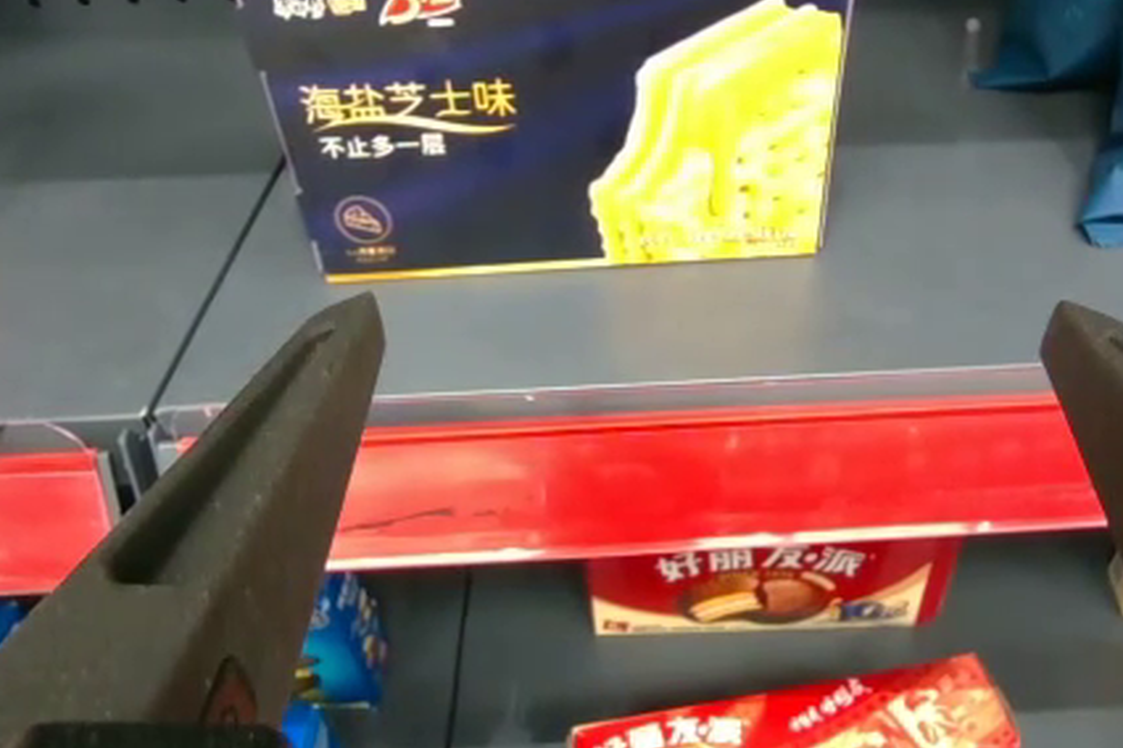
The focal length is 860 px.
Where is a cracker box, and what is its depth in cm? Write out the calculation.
Location: (544, 77)
Edge pixels: (267, 93), (841, 62)
Size in the image = √((841 - 267)² + (93 - 62)²) = 575 px
Real size ≈ 16.9 cm
Distance from the camera = focal length · real size / size in the image = 860 · 16.9 / 575 = 25.3 cm
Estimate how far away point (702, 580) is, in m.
0.608
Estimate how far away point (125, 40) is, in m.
0.443
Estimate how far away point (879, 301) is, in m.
0.268
